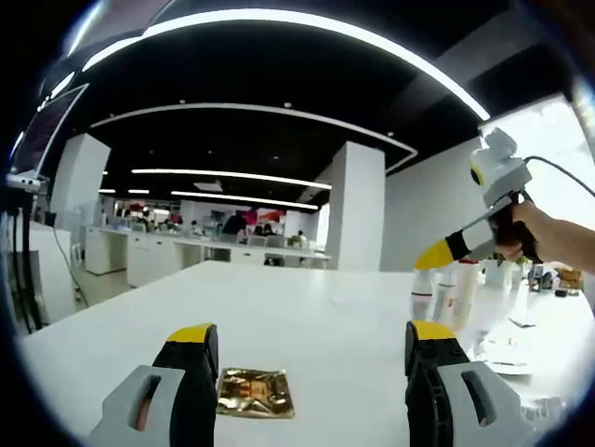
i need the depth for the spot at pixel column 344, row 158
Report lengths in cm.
The spot at pixel column 344, row 158 sits about 292.8 cm away.
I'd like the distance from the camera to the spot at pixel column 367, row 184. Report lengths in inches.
Close to 113.8 in.
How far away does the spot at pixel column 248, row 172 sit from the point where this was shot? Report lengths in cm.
The depth is 446.8 cm.
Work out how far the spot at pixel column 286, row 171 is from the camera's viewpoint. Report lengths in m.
It's 4.418 m away.
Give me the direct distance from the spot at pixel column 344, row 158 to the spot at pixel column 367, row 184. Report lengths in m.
About 0.552 m apart.
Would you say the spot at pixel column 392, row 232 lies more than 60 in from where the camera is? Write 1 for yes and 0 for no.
1
